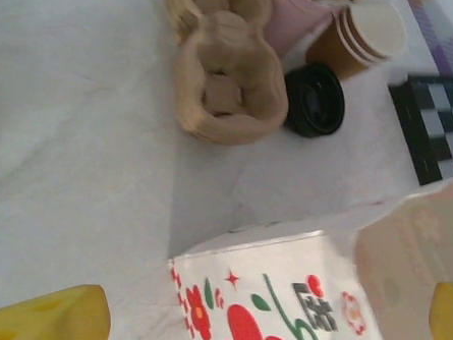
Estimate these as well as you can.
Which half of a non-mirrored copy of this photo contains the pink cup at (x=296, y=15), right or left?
right
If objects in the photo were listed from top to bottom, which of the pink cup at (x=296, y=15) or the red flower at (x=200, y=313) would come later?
the red flower
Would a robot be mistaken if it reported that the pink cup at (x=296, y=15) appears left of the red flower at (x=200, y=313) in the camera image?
yes
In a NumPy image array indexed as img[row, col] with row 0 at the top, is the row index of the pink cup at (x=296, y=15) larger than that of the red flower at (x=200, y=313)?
no
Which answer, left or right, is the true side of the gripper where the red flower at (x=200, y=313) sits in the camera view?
left
